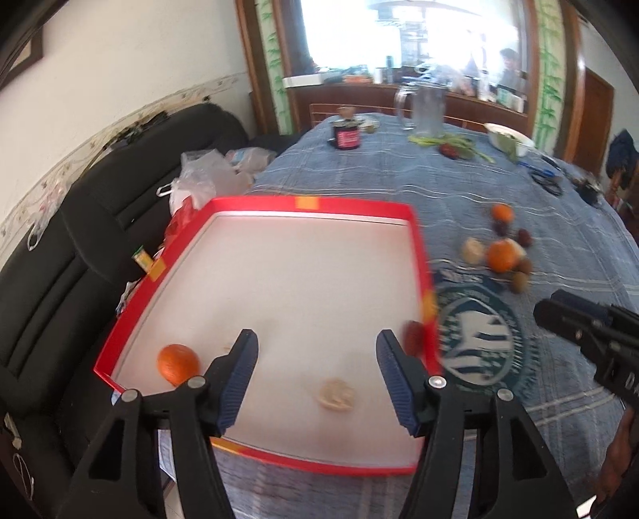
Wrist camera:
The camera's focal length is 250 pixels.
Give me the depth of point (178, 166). about 88 cm
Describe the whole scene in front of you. You are looking over a table covered with a blue-grey cloth, where a red-edged white board holds a few small items and more round, fruit-like things sit to its right. A glass pitcher, a dark jar and a white bowl stand towards the back of the table. A black sofa is on the left, and a wood-framed opening with a bright room beyond it is in the background.
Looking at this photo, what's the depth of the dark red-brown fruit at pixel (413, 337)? about 17 cm
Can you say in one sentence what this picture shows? A white board with a red border lies on a cloth-covered table with an orange fruit and a pale lumpy item on it, while black gripper fingers reach in from the bottom.
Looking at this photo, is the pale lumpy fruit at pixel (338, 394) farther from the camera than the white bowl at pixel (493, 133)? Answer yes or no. no
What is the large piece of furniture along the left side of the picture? A black sofa
